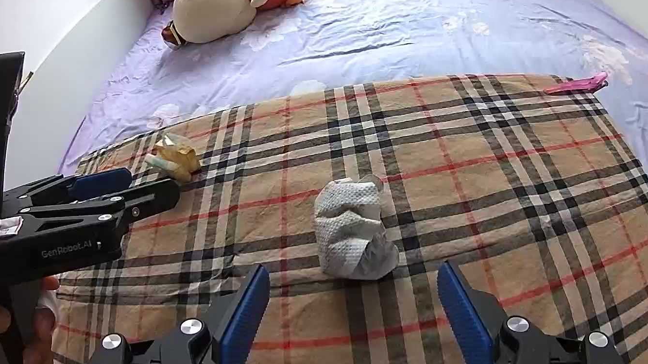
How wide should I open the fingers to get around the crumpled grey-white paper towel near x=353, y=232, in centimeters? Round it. 3 centimeters
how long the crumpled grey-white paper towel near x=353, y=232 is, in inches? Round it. 2 inches
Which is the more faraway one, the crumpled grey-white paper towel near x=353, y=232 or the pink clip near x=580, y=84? the pink clip
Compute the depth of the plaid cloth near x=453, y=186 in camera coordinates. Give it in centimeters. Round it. 17 centimeters
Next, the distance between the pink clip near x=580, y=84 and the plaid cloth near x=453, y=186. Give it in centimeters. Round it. 18 centimeters
